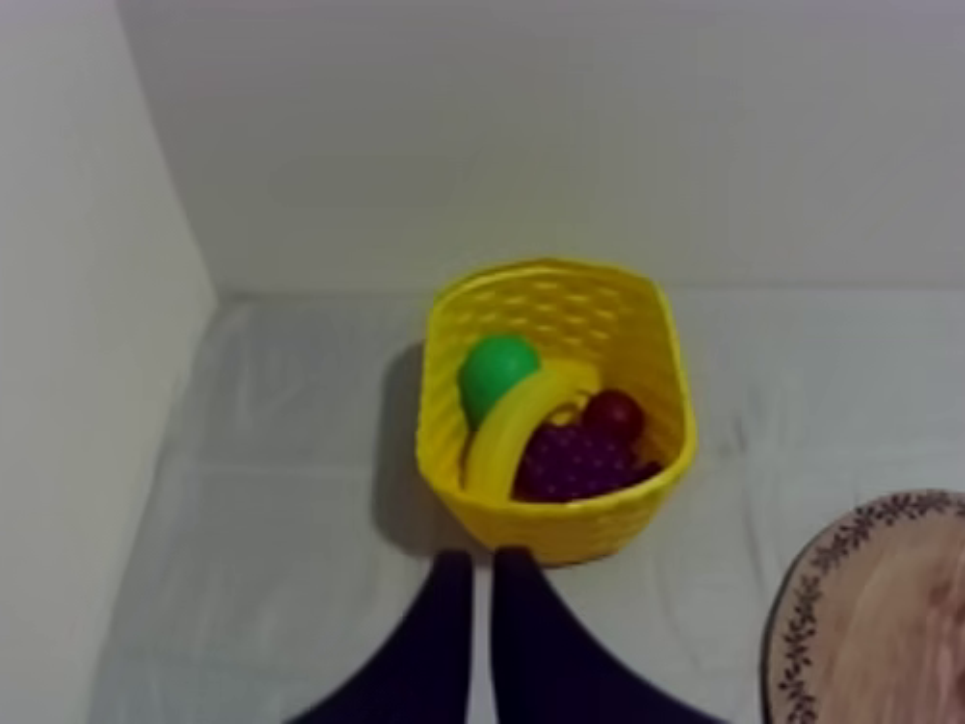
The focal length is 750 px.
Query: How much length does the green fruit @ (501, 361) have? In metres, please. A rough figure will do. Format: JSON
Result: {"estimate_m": 0.07}
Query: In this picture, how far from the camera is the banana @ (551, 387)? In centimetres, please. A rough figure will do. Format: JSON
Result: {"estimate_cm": 59}
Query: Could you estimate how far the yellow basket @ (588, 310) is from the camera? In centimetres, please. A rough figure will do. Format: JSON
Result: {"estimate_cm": 65}
